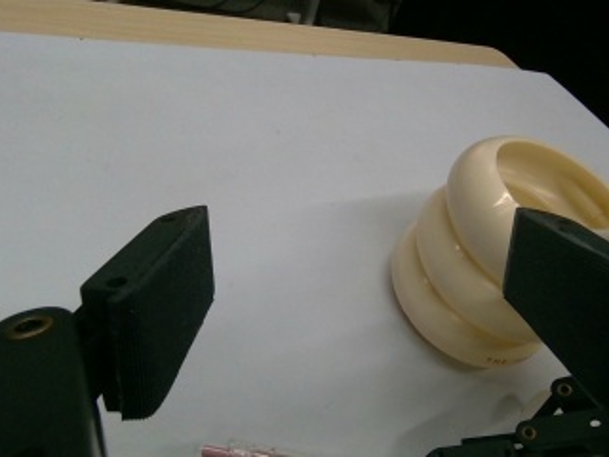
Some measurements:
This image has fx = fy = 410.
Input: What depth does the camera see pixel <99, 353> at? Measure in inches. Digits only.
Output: 2.8
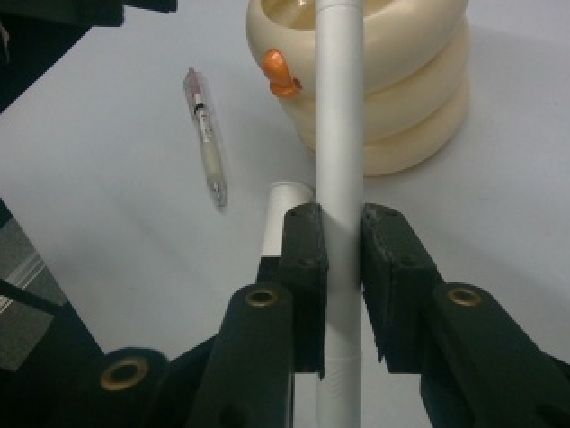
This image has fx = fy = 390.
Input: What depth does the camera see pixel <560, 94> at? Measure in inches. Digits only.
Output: 8.1
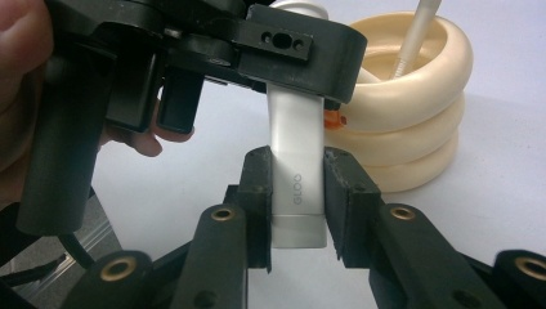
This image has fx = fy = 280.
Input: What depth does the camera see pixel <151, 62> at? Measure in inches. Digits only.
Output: 4.4
